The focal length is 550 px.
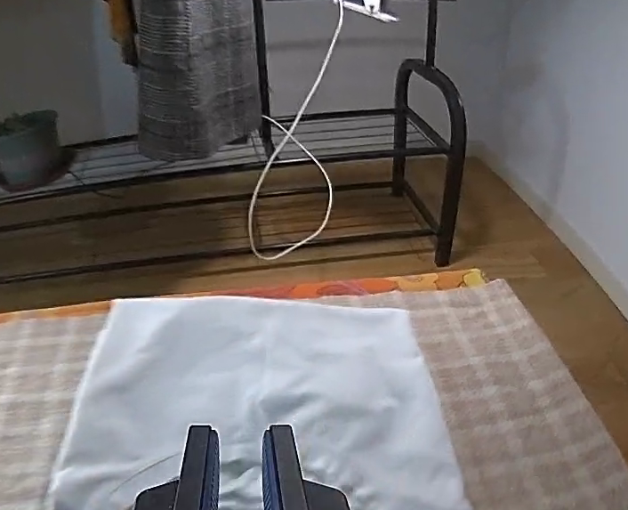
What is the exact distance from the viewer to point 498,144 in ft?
4.967

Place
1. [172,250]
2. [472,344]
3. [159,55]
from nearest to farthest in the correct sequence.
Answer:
[472,344] < [159,55] < [172,250]

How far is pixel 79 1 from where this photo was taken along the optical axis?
1.164 meters

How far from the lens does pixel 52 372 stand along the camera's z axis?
1.462 feet

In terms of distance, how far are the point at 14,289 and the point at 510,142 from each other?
130.8 cm

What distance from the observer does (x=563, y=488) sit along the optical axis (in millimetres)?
365

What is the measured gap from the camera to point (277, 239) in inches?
47.59

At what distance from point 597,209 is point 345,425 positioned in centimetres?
98.6

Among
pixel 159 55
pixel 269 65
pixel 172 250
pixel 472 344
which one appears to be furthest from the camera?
pixel 269 65

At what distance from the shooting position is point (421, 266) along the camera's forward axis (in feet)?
3.714

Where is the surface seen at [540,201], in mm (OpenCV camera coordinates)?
(585, -144, 1327)

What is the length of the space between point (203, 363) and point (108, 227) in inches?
37.72

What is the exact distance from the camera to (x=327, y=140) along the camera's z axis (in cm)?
133.4

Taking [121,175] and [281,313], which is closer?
[281,313]

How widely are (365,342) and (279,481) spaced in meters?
0.318

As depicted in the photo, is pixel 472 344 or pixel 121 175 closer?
pixel 472 344

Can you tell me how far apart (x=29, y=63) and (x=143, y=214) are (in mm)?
509

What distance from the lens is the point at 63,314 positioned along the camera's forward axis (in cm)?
51.7

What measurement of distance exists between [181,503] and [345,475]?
0.246 meters

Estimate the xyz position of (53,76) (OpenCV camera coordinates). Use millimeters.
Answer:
(-653, -475, 1251)

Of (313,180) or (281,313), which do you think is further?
(313,180)

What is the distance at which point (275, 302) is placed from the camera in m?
0.431

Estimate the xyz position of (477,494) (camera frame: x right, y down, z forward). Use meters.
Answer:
(0.125, 0.171, 0.364)
